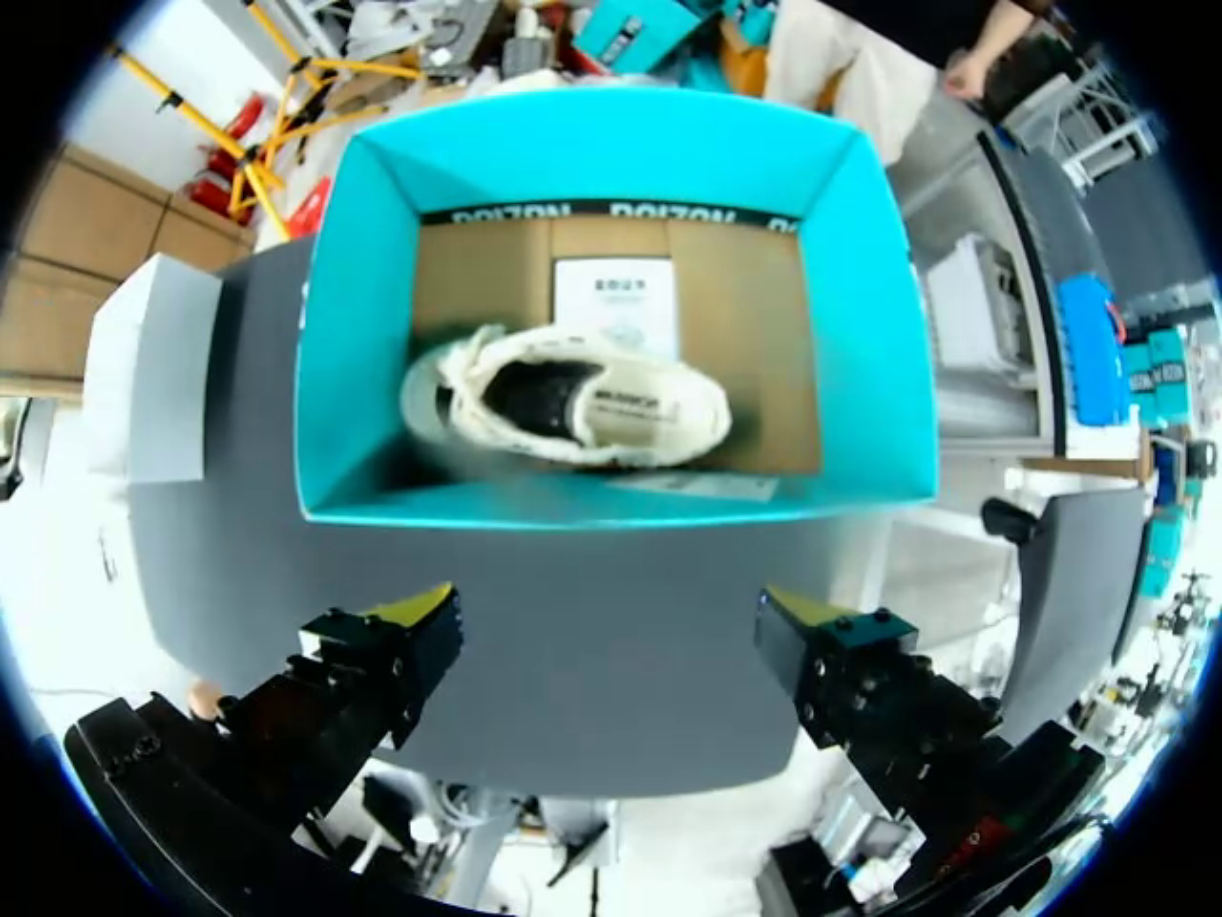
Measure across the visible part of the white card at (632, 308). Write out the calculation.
True size ≈ 11.0 cm
Endpoints: (554, 308), (676, 308)
Size in pixels = 676 − 554 = 122 px
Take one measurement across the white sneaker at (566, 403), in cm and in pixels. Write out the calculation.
True size ≈ 8.2 cm
Endpoints: (557, 461), (578, 333)
Size in pixels = √((578 − 557)² + (461 − 333)²) = 130 px
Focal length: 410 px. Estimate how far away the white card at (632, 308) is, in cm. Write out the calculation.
Distance = focal length × true size ÷ size in pixels = 410 × 11.0 ÷ 122 = 37.0 cm
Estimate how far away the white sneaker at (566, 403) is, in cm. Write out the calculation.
Distance = focal length × true size ÷ size in pixels = 410 × 8.2 ÷ 130 = 25.9 cm
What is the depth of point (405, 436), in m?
0.33
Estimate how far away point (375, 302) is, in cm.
27.2
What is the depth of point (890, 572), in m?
0.36
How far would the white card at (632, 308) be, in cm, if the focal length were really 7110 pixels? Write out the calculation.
Distance = focal length × true size ÷ size in pixels = 7110 × 11.0 ÷ 122 = 641.1 cm
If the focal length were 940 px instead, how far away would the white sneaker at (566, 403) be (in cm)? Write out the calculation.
Distance = focal length × true size ÷ size in pixels = 940 × 8.2 ÷ 130 = 59.3 cm
